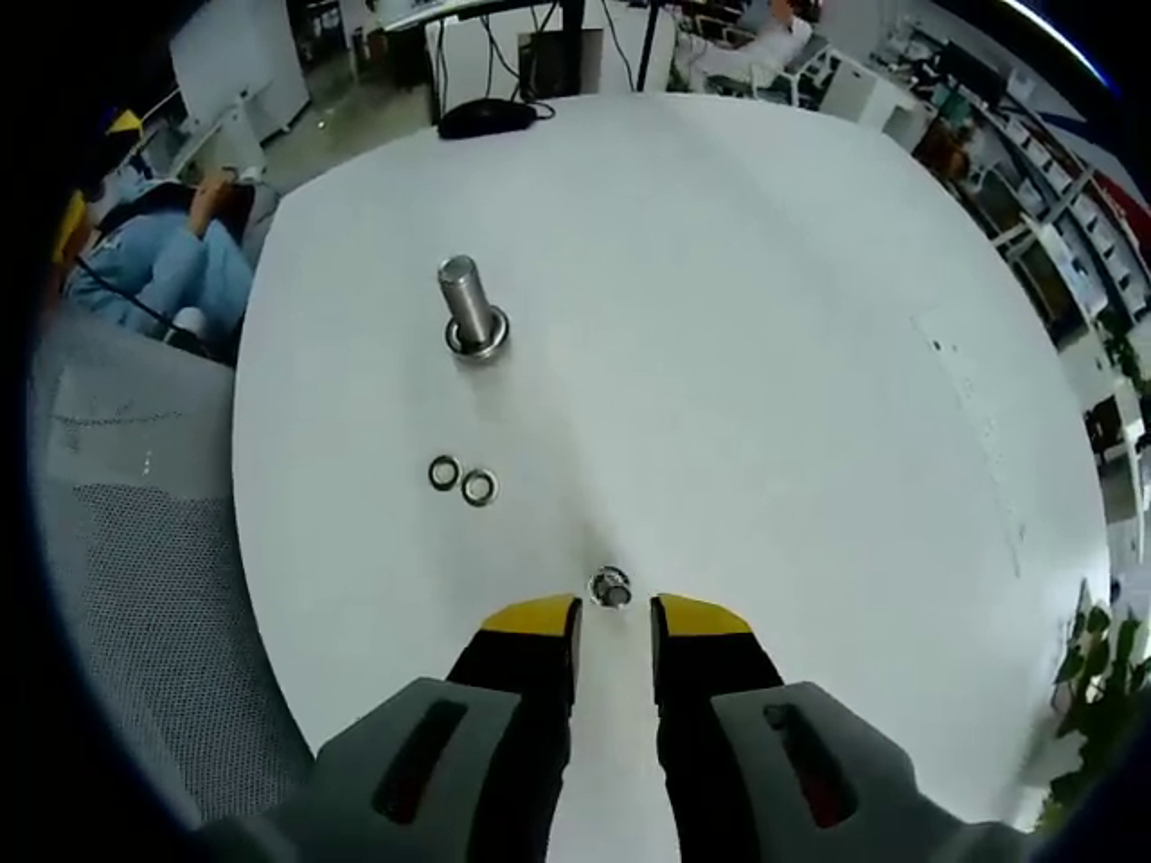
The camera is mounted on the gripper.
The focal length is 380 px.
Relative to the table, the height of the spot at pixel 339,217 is 0.0 inches.
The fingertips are 2.0 inches off the table.
